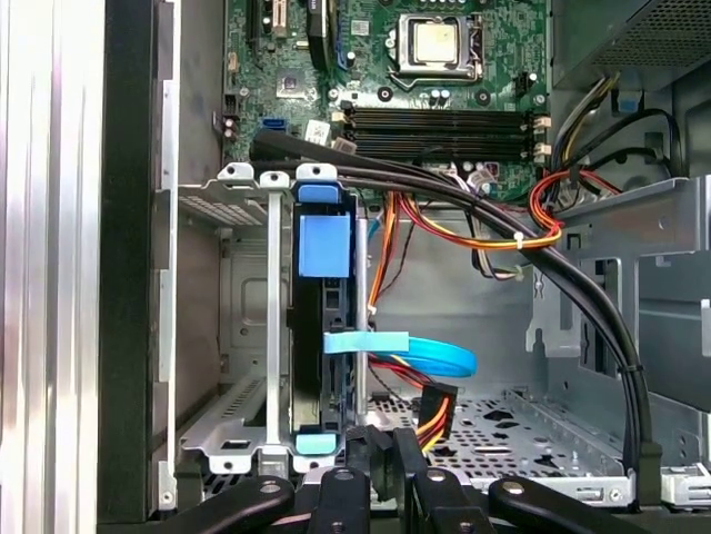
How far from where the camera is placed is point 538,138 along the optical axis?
0.318m

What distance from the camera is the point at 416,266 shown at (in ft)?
1.130

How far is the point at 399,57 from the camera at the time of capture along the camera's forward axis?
0.326 meters

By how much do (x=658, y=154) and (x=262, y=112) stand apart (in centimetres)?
30.9

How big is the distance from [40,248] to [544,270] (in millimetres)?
362

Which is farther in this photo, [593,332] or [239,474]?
[593,332]

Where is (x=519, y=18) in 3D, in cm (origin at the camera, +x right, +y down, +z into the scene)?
(12.6, -19.6, 33.5)

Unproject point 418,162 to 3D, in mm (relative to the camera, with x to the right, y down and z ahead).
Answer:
(44, -77, 308)

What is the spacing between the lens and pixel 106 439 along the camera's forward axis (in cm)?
16.4

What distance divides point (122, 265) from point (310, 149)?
0.129 m

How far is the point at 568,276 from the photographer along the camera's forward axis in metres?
0.242

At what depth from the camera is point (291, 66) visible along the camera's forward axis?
0.327m

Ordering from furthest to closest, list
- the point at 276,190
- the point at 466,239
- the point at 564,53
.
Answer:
the point at 564,53
the point at 466,239
the point at 276,190

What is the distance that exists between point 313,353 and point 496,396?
207 mm

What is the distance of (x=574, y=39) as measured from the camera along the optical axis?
12.31 inches

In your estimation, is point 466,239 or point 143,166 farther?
point 466,239

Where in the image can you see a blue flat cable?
(428, 354)

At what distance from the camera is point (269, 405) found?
7.36 inches
